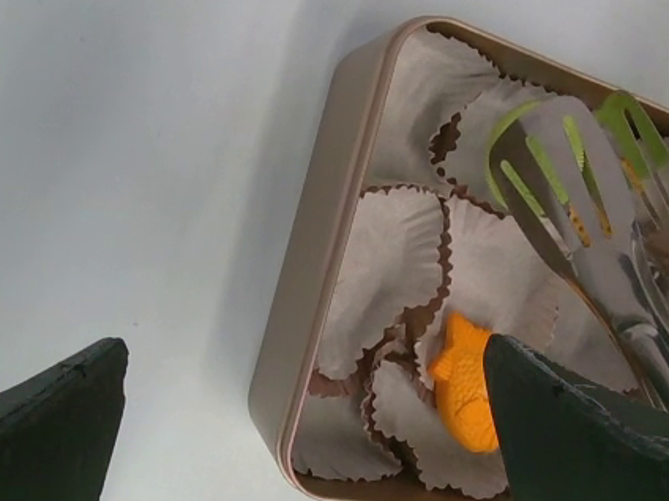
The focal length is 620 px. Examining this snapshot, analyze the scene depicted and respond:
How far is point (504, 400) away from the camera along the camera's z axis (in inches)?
5.38

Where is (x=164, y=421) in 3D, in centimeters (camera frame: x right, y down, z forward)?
(-7.2, 7.3, 25.7)

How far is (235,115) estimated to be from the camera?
0.832ft

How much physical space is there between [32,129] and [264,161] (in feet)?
0.295

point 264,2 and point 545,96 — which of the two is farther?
point 545,96

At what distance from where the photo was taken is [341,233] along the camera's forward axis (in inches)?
8.51

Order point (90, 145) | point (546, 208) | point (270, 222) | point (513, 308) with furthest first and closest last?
point (513, 308)
point (270, 222)
point (90, 145)
point (546, 208)

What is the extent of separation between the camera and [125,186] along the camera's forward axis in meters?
0.241

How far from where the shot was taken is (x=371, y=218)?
0.888 ft

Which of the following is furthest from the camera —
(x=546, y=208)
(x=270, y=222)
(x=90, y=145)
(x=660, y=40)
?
(x=660, y=40)

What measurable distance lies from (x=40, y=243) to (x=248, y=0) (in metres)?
0.127

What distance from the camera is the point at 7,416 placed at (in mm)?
93

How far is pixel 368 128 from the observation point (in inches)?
8.54

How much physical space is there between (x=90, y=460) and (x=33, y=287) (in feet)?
0.435

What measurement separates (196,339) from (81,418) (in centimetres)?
14.0

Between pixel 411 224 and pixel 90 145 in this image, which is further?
pixel 411 224

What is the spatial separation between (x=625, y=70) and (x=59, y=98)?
10.49 inches

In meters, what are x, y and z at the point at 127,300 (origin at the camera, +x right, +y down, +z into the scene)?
(-0.084, 0.020, 0.246)

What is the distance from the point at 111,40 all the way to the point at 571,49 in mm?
212

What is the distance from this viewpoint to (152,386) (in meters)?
0.253

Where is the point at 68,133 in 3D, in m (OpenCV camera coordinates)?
(-0.101, -0.045, 0.232)

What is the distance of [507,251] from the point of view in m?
0.290
